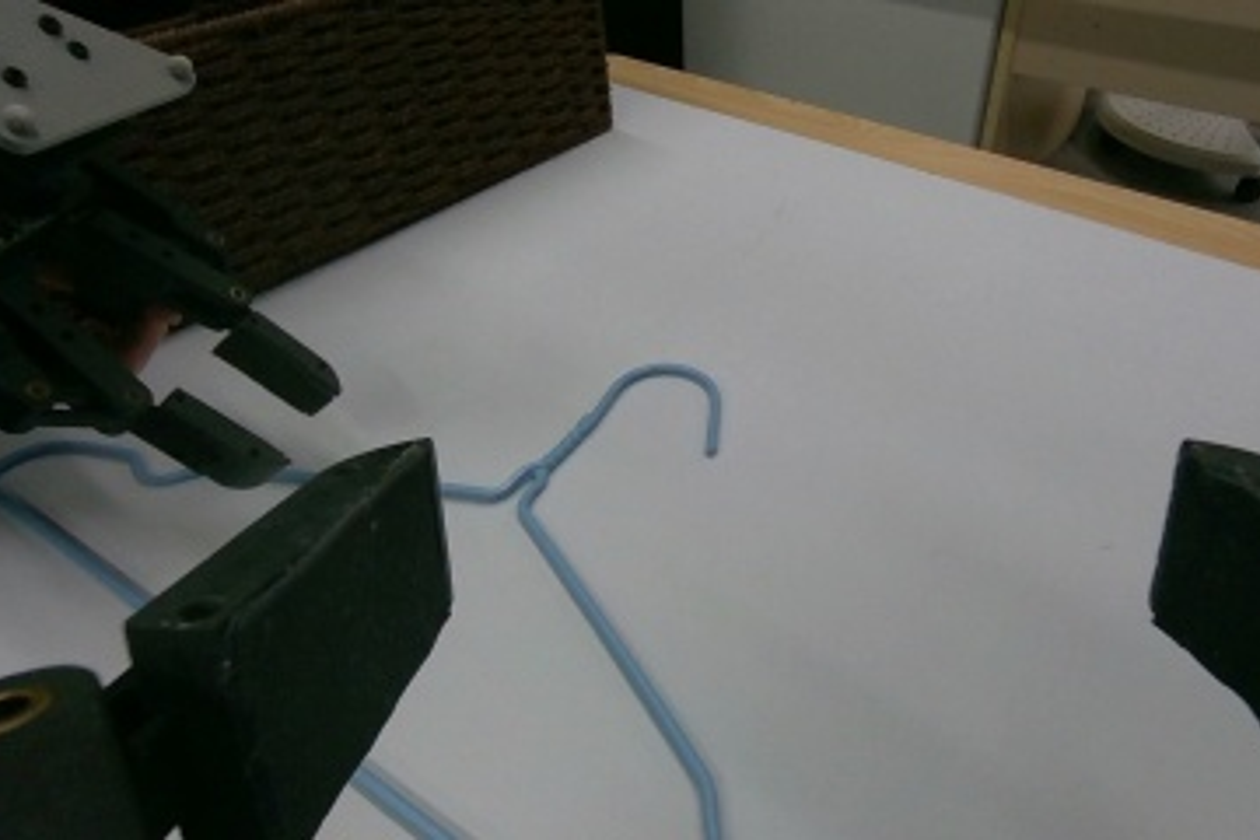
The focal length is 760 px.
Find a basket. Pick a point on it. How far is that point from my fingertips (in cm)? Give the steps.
Where the fingertips would meet: at (789, 477), depth ~ 11.2 cm
Basket: at (372, 106), depth ~ 39.3 cm
Forward = object depth - fingertip depth = 39.3 - 11.2 = 28.1 cm
Right of the fingertips ~ -19.4 cm
Down from the fingertips ~ -17.2 cm
Total distance = sqrt(forward**2 + right**2 + down**2) = sqrt(28.1**2 + (-19.4)**2 + (-17.2)**2) = 38.2 cm
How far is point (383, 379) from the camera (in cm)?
33.5
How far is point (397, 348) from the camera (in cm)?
35.2
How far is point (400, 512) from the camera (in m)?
0.082
